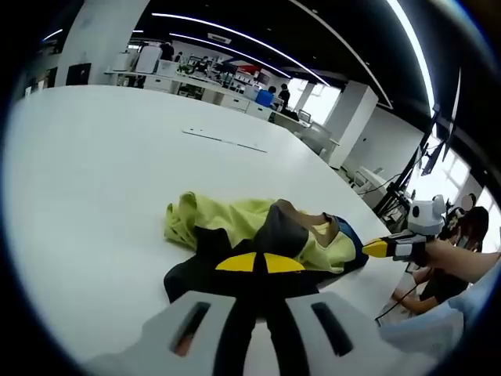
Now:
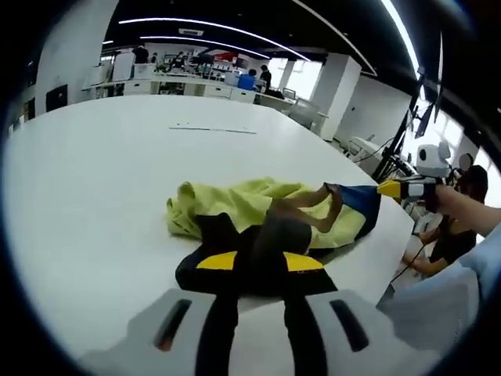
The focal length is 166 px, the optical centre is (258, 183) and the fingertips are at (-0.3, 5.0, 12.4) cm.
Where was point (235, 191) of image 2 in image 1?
[235, 208]
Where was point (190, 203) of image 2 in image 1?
[190, 212]
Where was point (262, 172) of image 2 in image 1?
[265, 193]
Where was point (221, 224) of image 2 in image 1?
[218, 239]
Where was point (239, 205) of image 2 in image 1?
[237, 223]
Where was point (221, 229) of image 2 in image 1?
[216, 244]
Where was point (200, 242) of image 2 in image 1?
[193, 252]
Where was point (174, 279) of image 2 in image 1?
[163, 285]
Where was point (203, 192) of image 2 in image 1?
[205, 204]
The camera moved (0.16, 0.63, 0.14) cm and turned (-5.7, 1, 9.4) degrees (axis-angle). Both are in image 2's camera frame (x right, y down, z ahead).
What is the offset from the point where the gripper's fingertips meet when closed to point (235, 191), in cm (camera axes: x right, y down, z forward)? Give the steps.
Match in image 1: (235, 208)
Lens distortion: small
Without the rotation = (235, 208) rotated by (5.7, -1, -9.4) degrees = (235, 195)
Disparity in y = 195 − 191 = 4 px, too small to triangulate
Estimated depth ≈ 19.6 cm
Right of the camera = (x − centre x) × depth ÷ focal length = (235 − 258) × 19.6 ÷ 166 = -2.7 cm
Down from the camera = (y − centre y) × depth ÷ focal length = (191 − 183) × 19.6 ÷ 166 = 0.9 cm
From the fingertips = (right, down, depth) − fingertips = (-2.7, 0.9, 19.6) − (-0.3, 5.0, 12.4) = (-2.4, -4.1, 7.2) cm
Between the fingers? no
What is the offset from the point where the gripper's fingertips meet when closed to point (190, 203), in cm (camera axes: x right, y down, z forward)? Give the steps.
Match in image 1: (190, 212)
Lens distortion: small
Without the rotation = (190, 212) rotated by (5.7, -1, -9.4) degrees = (192, 206)
Disparity in y = 206 − 203 = 3 px, too small to triangulate
Estimated depth ≈ 17.0 cm
Right of the camera ≈ -7.5 cm
Down from the camera ≈ 2.1 cm
From the fingertips = (right, down, depth) − fingertips = (-7.5, 2.1, 17.0) − (-0.3, 5.0, 12.4) = (-7.2, -2.9, 4.6) cm
Between the fingers? no
